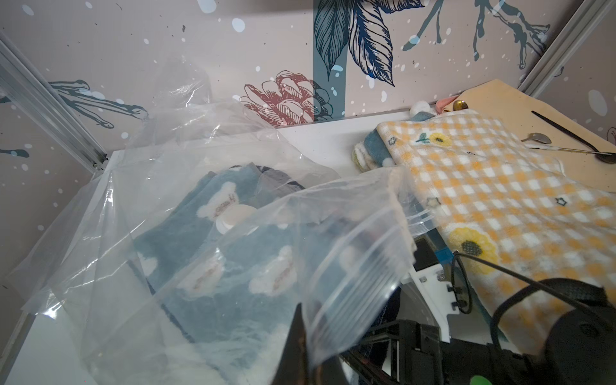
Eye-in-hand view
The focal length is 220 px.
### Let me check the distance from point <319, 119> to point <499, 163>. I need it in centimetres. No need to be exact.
Roughly 40 cm.

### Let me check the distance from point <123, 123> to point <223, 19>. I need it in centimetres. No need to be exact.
Roughly 32 cm.

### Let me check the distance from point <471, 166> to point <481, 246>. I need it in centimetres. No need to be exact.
Roughly 14 cm.

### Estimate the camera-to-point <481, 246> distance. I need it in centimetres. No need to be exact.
Roughly 27 cm.

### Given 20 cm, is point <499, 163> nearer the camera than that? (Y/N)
N.

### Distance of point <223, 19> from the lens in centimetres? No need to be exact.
Roughly 41 cm.

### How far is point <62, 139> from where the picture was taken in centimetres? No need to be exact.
Roughly 46 cm.

